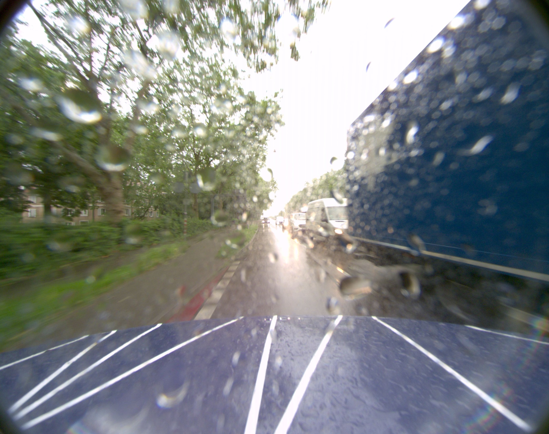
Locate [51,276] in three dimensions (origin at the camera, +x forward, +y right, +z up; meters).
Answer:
(5.57, -6.47, -1.65)

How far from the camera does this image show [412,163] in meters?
2.92

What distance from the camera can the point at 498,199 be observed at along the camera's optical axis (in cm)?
188

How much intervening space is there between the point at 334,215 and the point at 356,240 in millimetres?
5689

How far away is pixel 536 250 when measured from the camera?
1.63 meters

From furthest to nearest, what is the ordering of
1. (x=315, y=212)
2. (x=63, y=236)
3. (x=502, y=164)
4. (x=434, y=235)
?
1. (x=315, y=212)
2. (x=63, y=236)
3. (x=434, y=235)
4. (x=502, y=164)

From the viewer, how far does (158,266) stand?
643cm

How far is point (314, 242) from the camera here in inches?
495

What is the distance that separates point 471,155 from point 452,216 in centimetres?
70

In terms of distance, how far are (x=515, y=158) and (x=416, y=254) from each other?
1.59 meters

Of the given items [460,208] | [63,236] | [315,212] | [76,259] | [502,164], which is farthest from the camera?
[315,212]

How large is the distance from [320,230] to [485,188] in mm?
8254

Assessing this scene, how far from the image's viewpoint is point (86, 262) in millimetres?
6700

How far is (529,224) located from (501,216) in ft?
0.69

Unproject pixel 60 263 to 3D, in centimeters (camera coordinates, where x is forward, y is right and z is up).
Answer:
(623, -694, -142)

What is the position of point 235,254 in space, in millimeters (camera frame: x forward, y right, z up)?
(8413, -1741, -1534)

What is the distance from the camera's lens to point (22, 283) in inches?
195

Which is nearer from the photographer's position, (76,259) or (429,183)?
(429,183)

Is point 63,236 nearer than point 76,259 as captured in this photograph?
Yes

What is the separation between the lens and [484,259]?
1994 millimetres

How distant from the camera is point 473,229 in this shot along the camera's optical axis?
2.10 metres

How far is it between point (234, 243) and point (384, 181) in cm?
829

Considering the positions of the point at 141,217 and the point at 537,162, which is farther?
the point at 141,217
